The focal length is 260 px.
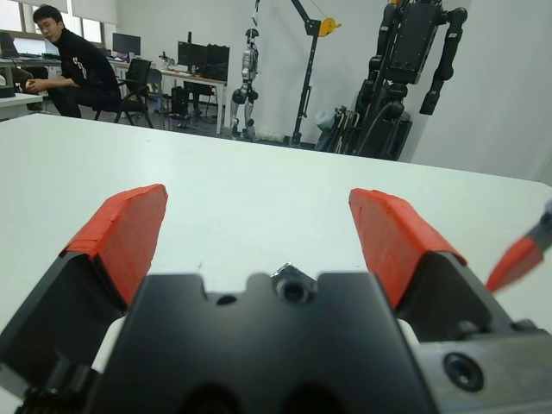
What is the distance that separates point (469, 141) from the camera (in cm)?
234.7

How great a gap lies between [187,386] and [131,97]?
3055mm

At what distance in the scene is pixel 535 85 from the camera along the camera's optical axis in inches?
80.89

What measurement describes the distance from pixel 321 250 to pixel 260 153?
13.29 inches

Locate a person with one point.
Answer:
(73, 65)

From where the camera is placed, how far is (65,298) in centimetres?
6.6

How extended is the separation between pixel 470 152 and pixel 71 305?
3126 mm

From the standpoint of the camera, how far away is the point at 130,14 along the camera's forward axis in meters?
3.362

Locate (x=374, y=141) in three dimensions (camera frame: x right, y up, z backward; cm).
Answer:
(73.8, 48.0, -166.1)

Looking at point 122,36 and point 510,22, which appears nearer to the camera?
point 510,22

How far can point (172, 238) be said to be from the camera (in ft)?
0.833

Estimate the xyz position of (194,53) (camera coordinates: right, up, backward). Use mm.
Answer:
(-788, 1974, -3138)

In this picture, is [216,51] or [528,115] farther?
[216,51]

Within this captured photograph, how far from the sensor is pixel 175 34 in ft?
11.057

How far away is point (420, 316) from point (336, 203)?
0.310 m

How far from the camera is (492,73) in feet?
6.917

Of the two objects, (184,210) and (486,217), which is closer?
(184,210)

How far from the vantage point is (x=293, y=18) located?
2.642 metres
